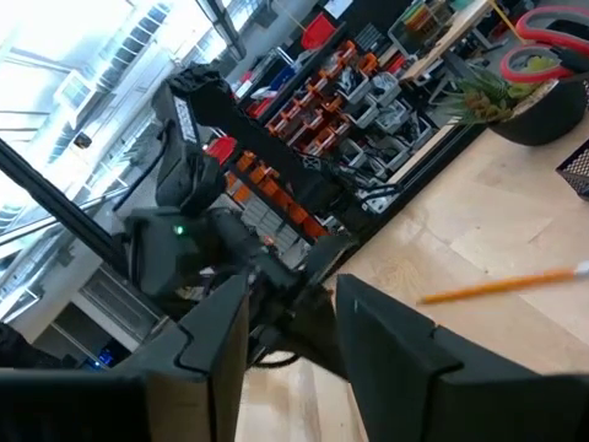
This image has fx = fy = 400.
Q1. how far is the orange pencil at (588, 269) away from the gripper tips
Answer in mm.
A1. About 316 millimeters from the orange pencil at (588, 269).

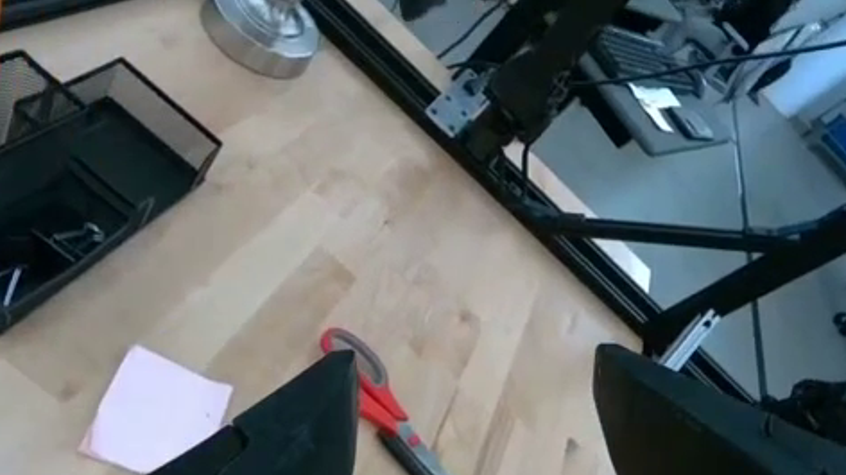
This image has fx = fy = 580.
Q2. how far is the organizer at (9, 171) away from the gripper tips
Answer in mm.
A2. About 345 millimeters from the organizer at (9, 171).

